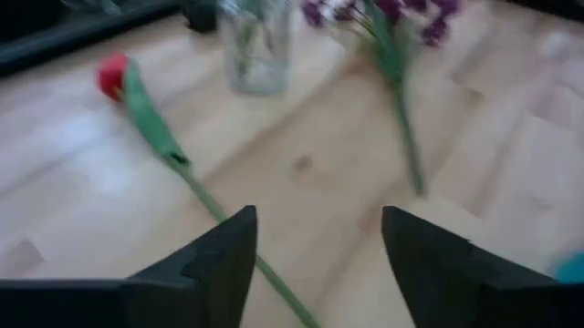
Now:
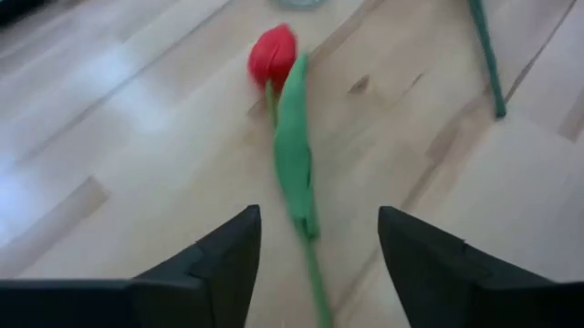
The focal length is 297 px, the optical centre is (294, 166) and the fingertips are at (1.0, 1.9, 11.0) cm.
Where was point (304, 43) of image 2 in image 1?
[255, 122]
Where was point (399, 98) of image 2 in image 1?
[334, 176]
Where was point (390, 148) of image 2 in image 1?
[324, 219]
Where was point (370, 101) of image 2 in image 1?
[308, 177]
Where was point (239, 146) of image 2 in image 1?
[185, 213]
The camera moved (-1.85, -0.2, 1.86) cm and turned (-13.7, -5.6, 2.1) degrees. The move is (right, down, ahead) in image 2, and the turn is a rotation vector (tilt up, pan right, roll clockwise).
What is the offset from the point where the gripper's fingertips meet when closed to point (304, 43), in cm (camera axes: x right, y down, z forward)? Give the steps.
Match in image 1: (255, 122)
Lens distortion: small
Corrected for the turn = (255, 122) rotated by (13.7, 5.6, -2.1) degrees = (280, 47)
Parallax in x = 280 − 304 = -24 px
Pixels from centre = 280 − 294 = -14 px
Depth = (focal length × move right − pixels from centre × move ahead) / parallax = (297 × (-1.85) − (-14) × 1.86) / (-24) = (-549.45 − (-26.04)) / (-24) = -523.41 / (-24) = 21.8 cm
Right of the camera = (x − centre x) × depth / focal length = (304 − 294) × 21.8 / 297 = 0.7 cm
Down from the camera = (y − centre y) × depth / focal length = (43 − 166) × 21.8 / 297 = -9.0 cm
Offset = (right, down, depth) − fingertips = (0.7, -9.0, 21.8) − (1.0, 1.9, 11.0) = (-0.3, -10.9, 10.8) cm
Would the fingertips close on that exact spot? no
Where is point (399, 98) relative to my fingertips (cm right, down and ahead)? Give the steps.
Match in image 1: (334, 176)
Lens distortion: small
Corrected for the turn = (334, 176) rotated by (13.7, 5.6, -2.1) degrees = (364, 101)
Parallax in x = 364 − 399 = -35 px
Pixels from centre = 364 − 294 = 70 px
Depth = (focal length × move right − pixels from centre × move ahead) / parallax = (297 × (-1.85) − 70 × 1.86) / (-35) = (-549.45 − 130.2) / (-35) = -679.65 / (-35) = 19.4 cm
Right of the camera = (x − centre x) × depth / focal length = (399 − 294) × 19.4 / 297 = 6.9 cm
Down from the camera = (y − centre y) × depth / focal length = (98 − 166) × 19.4 / 297 = -4.4 cm
Offset = (right, down, depth) − fingertips = (6.9, -4.4, 19.4) − (1.0, 1.9, 11.0) = (5.9, -6.3, 8.4) cm
Would the fingertips close on that exact spot? no
